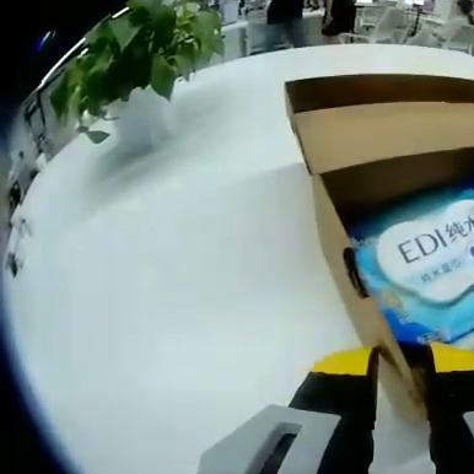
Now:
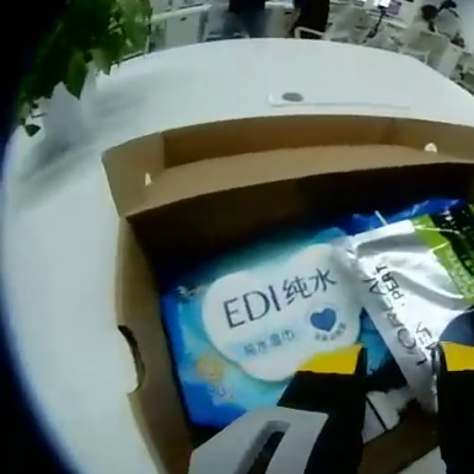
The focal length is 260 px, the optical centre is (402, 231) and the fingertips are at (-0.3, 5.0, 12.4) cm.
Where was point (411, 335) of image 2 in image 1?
out of view
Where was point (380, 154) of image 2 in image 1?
out of view
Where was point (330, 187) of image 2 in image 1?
[464, 157]
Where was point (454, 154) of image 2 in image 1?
out of view
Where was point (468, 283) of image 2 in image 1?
out of view
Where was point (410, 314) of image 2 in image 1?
out of view
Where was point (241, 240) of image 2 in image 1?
[402, 198]
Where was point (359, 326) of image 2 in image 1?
out of view
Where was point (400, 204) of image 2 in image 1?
out of view
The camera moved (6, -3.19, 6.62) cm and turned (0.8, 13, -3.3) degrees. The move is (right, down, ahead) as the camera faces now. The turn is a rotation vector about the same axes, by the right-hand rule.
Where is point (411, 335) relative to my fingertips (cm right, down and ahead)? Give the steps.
Same point in image 1: out of view, so can't triangulate
Depth ≈ 13.1 cm
Right of the camera ≈ 0.5 cm
Down from the camera ≈ 5.6 cm
Offset = (right, down, depth) − fingertips = (0.5, 5.6, 13.1) − (-0.3, 5.0, 12.4) = (0.8, 0.6, 0.7) cm
If I closed now, would that point be between the fingertips? maybe
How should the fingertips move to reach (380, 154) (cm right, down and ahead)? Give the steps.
Same point in image 1: out of view, so can't triangulate
Depth ≈ 29.3 cm
Right of the camera ≈ -2.6 cm
Down from the camera ≈ -9.0 cm
Offset = (right, down, depth) − fingertips = (-2.6, -9.0, 29.3) − (-0.3, 5.0, 12.4) = (-2.3, -14.0, 16.9) cm
If I closed now, would that point be between the fingertips? no
